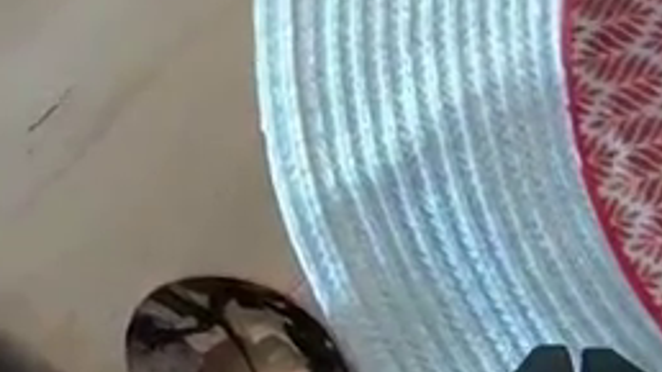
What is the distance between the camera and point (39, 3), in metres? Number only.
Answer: 0.216
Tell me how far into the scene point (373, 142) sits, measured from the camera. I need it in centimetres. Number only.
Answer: 20.0
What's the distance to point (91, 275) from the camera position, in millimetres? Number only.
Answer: 210
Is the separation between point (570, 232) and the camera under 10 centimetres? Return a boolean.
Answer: false
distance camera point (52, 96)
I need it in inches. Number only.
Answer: 8.4
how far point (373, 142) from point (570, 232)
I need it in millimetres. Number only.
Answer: 52
